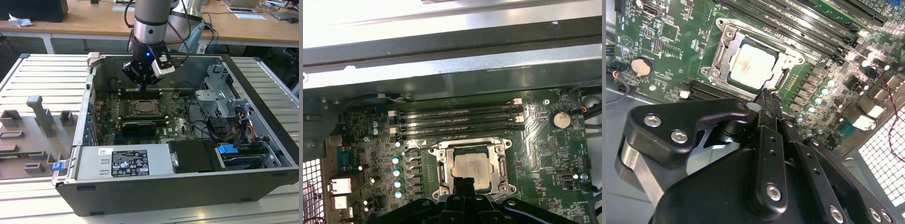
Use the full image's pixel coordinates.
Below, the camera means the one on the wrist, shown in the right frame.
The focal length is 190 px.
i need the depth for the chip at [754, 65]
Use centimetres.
20.2 centimetres
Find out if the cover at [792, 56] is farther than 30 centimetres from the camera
No
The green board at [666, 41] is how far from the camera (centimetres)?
19.4 centimetres
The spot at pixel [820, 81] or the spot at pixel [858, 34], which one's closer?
The spot at pixel [858, 34]
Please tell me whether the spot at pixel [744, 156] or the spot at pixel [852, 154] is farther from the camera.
The spot at pixel [852, 154]
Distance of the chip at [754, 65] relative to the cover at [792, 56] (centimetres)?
4.2 centimetres
